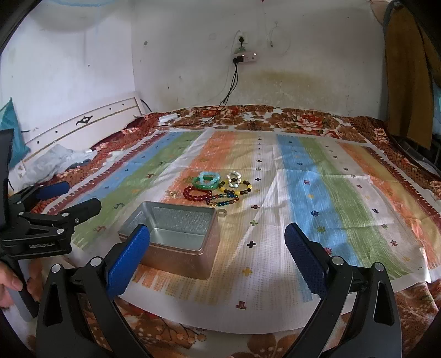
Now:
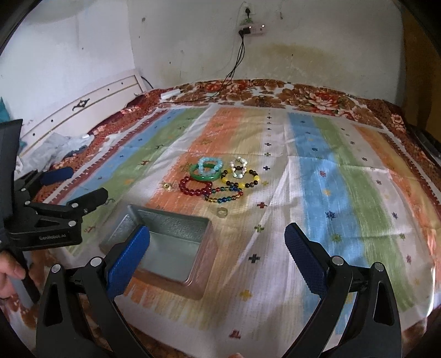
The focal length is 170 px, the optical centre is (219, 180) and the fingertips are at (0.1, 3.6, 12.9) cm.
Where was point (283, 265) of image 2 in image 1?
[277, 249]
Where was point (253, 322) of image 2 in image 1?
[256, 294]
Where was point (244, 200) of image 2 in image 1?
[240, 204]
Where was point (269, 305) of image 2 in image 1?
[268, 280]
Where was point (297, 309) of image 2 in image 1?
[293, 283]
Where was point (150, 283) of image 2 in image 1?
[160, 269]
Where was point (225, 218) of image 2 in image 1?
[224, 217]
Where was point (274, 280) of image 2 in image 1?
[270, 260]
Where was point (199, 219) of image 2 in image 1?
[206, 210]
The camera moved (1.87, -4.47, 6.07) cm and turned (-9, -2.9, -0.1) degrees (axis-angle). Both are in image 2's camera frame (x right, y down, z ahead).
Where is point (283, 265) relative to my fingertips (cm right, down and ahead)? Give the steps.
Same point in image 1: (277, 249)
Lens distortion: too large to triangulate
Depth by eye ≈ 20.5 cm
Right of the camera ≈ 9.0 cm
Down from the camera ≈ 12.0 cm
Offset = (right, down, depth) − fingertips = (9.0, 12.0, 20.5) − (0.1, 3.6, 12.9) = (8.9, 8.4, 7.6) cm
Between the fingers? no
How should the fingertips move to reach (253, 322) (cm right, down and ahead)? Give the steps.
Same point in image 1: (256, 294)
Lens distortion: too large to triangulate
Depth by eye ≈ 14.5 cm
Right of the camera ≈ 4.0 cm
Down from the camera ≈ 16.8 cm
Offset = (right, down, depth) − fingertips = (4.0, 16.8, 14.5) − (0.1, 3.6, 12.9) = (3.9, 13.2, 1.6) cm
Between the fingers? no
